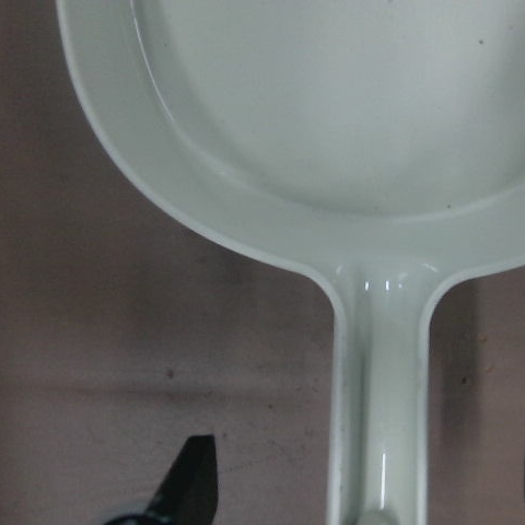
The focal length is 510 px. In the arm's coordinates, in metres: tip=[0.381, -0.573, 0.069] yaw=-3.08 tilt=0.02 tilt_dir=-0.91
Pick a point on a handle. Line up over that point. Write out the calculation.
Handle: at (377, 405)
Where the gripper would land: (368, 444)
Gap right in the image ≈ 0.003 m
Gap up in the image ≈ 0.012 m
Image right, in the arm's axes = (cos(yaw), sin(yaw)) = (cos(-3.08), sin(-3.08)) = (-0.998, -0.062)
Image up, in the arm's axes = (-sin(yaw), cos(yaw)) = (0.062, -0.998)
Move = gap right × image right + gap up × image up = 0.003 × (-0.998, -0.062) + 0.012 × (0.062, -0.998) = (-0.002, -0.012) m
Target = tip + move = (0.381, -0.573) + (-0.002, -0.012) = (0.379, -0.585) m
Length of the move = √((-0.002)² + (-0.012)²) = 0.012 m
Lined up before the move (within 0.02 m)? 0.012 < 0.02, so yes
